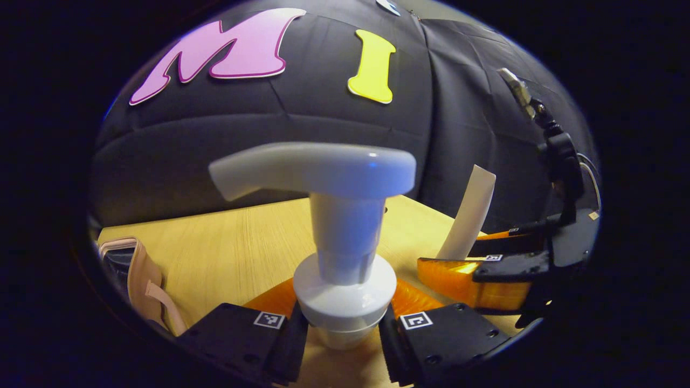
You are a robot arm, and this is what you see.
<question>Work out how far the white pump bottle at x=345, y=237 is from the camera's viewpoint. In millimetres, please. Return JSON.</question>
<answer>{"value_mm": 60}</answer>
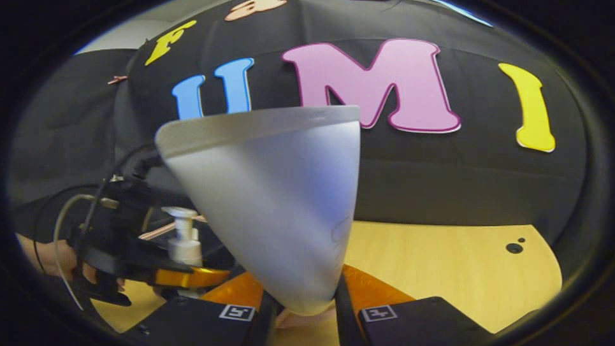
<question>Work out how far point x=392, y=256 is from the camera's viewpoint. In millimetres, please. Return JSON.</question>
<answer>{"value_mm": 337}</answer>
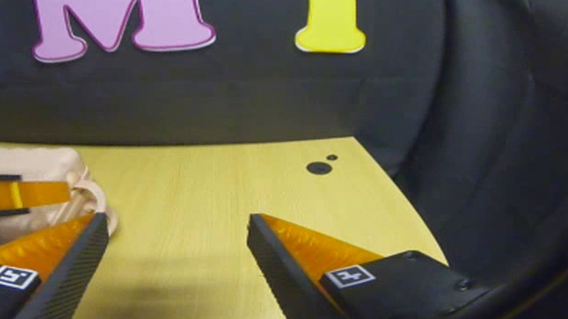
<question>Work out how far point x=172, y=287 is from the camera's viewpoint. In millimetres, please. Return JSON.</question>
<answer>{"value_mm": 309}</answer>
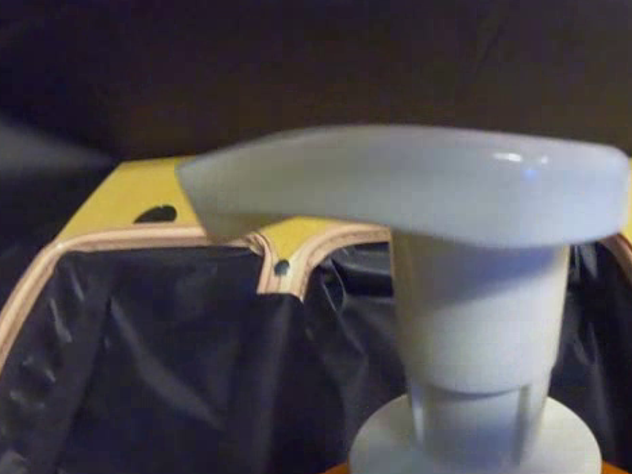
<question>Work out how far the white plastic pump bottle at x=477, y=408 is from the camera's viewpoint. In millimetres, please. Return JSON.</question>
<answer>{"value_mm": 61}</answer>
